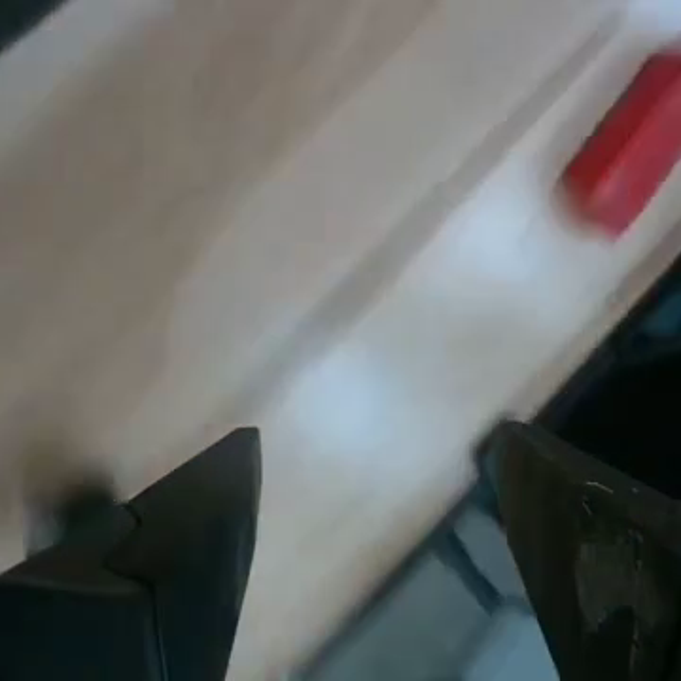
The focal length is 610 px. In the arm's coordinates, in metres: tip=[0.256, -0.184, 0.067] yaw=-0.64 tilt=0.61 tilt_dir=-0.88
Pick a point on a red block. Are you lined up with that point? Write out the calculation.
Red block: pixel (651, 125)
Where the gripper would land if it went straight down: (204, 305)
Error right in the picture: about 0.163 m
Error up in the picture: about 0.037 m
Picture right, in the arm's axes = (cos(yaw), sin(yaw)) = (cos(-0.64), sin(-0.64)) = (0.802, -0.597)
Picture up, in the arm's axes = (-sin(yaw), cos(yaw)) = (0.597, 0.802)
Move = error right * picture right + error up * picture up = 0.163 * (0.802, -0.597) + 0.037 * (0.597, 0.802) = (0.153, -0.068) m
Goal = tip + move = (0.256, -0.184) + (0.153, -0.068) = (0.409, -0.252) m
Length of the move = sqrt(0.153^2 + (-0.068)^2) = 0.167 m
Lined up (within 0.02 m)? 0.167 >= 0.02, so no
